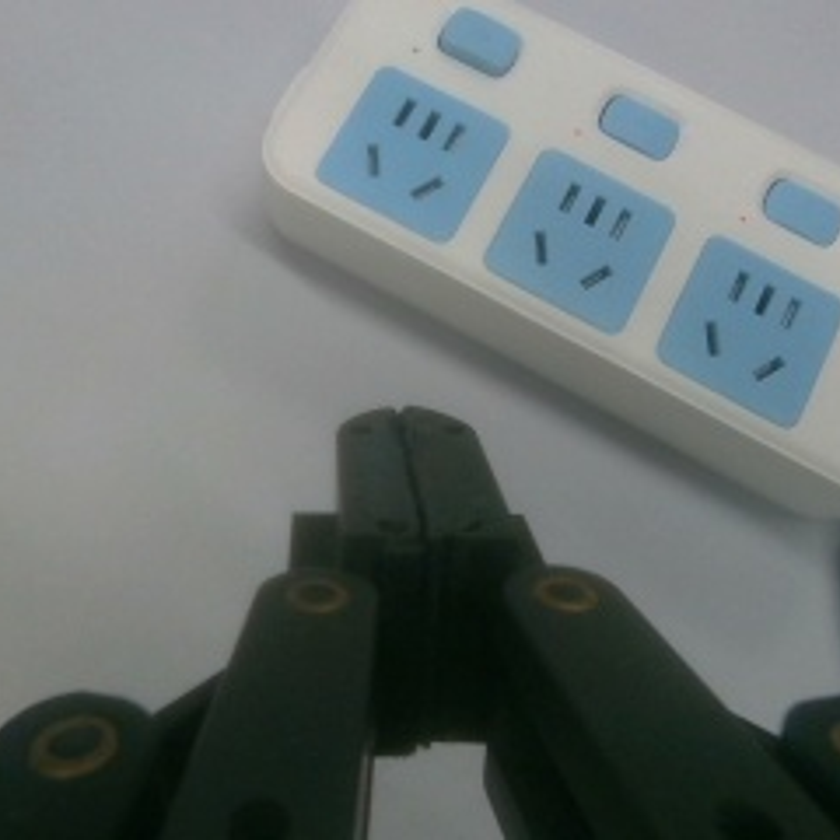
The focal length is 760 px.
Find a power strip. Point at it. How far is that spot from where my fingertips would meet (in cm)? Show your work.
Where the fingertips would meet: pixel (391, 463), depth ≈ 11.2 cm
Power strip: pixel (621, 246), depth ≈ 16.8 cm
Forward = object depth − fingertip depth = 16.8 − 11.2 = 5.6 cm
Right of the fingertips ≈ 5.6 cm
Down from the fingertips ≈ -4.5 cm
Straight-line distance = √(forward² + right² + down²) = √(5.6² + 5.6² + (-4.5)²) = 9.1 cm
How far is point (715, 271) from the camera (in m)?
0.17
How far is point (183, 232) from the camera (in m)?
0.20
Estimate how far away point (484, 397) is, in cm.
19.1
